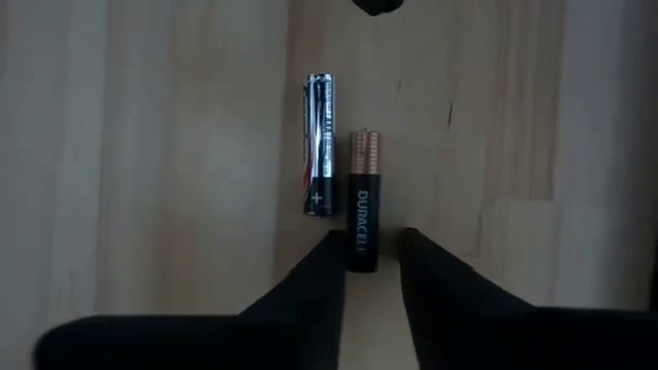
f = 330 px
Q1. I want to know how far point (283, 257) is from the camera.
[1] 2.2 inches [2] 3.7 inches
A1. 2

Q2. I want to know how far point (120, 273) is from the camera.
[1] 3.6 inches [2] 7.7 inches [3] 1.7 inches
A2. 1

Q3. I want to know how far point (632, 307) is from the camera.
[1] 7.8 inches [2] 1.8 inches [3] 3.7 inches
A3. 3

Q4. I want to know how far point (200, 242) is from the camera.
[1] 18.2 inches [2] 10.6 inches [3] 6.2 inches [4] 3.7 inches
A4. 4

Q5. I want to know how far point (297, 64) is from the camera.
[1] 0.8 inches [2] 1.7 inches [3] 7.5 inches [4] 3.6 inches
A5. 4

